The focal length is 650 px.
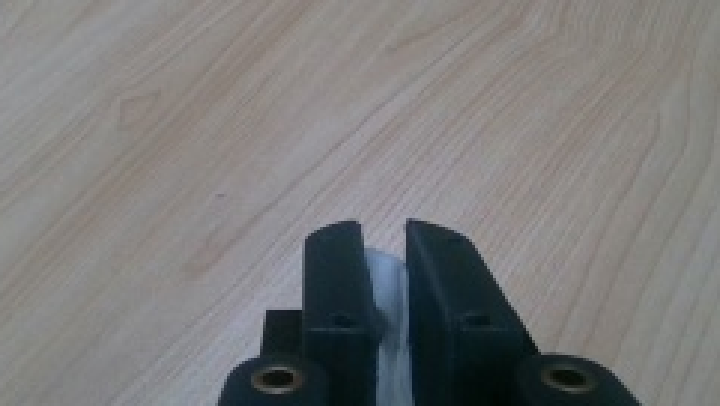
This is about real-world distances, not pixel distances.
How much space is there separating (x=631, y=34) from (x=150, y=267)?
206 millimetres

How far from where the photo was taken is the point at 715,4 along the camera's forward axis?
0.28 meters

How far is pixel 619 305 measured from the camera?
0.20m

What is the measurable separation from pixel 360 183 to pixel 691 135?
0.398 ft

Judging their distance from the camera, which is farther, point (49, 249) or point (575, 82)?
point (575, 82)

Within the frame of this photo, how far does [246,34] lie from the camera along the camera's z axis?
0.25 meters

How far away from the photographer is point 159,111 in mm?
224

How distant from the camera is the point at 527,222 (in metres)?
0.21

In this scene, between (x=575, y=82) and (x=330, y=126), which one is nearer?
(x=330, y=126)

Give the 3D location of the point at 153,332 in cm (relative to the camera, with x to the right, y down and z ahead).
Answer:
(-5.9, 3.7, 17.9)

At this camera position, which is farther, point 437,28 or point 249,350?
point 437,28

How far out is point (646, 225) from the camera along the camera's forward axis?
21.5 centimetres

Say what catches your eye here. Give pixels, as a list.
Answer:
- white cloth (392, 329)

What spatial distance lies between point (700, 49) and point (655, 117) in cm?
4.6

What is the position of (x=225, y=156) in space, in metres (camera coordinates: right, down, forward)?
(-0.045, -0.015, 0.216)

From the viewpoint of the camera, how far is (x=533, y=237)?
20.9cm

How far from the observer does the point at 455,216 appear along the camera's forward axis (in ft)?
0.69
